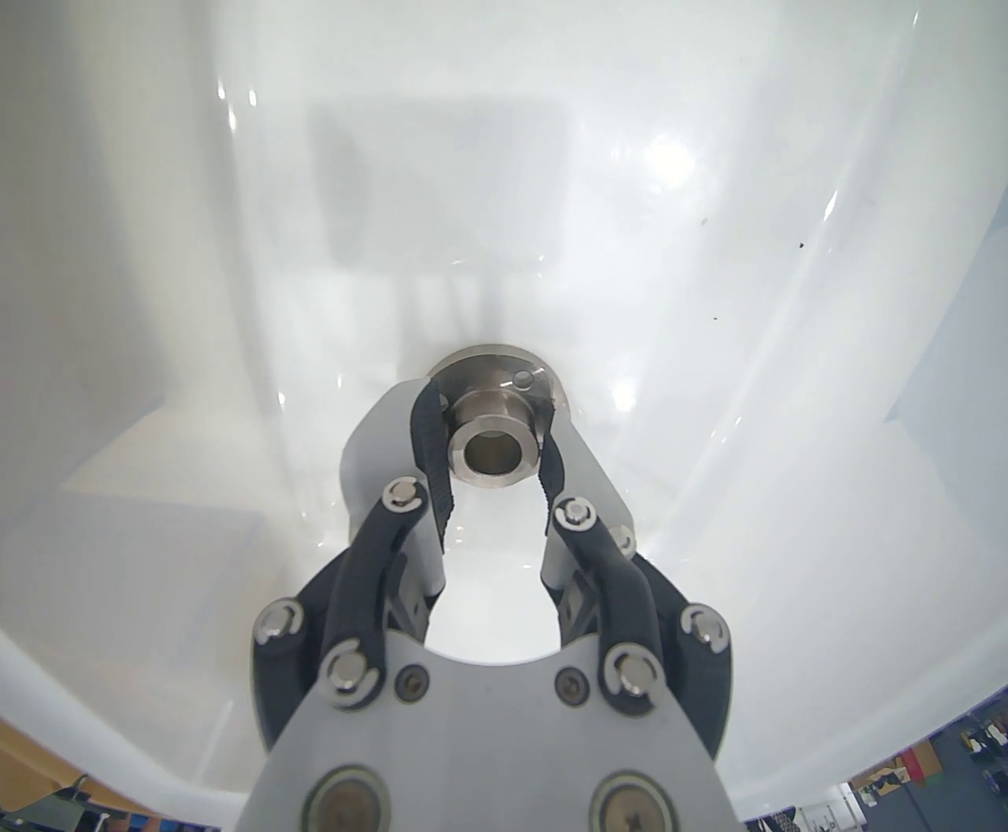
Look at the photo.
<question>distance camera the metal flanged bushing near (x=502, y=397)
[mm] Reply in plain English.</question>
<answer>The camera is 121 millimetres from the metal flanged bushing near (x=502, y=397).</answer>
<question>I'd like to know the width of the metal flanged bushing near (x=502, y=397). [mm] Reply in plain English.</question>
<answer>Close to 42 millimetres.</answer>
